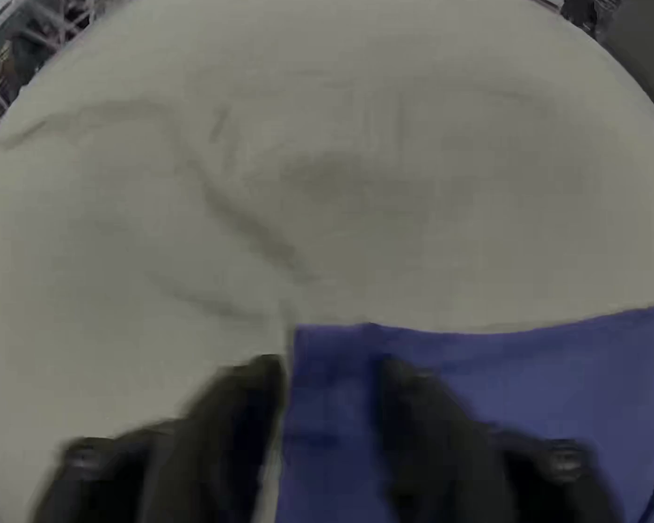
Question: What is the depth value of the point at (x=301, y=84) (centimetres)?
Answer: Its depth is about 21.5 cm.

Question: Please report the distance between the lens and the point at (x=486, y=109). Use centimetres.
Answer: About 21.9 cm from the camera.

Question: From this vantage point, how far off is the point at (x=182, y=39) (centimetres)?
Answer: 21.4 cm from the camera.

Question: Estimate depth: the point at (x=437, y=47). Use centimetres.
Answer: About 21.1 cm.

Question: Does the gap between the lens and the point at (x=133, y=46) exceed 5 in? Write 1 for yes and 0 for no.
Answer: 1

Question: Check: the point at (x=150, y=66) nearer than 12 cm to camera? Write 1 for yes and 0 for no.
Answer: 0

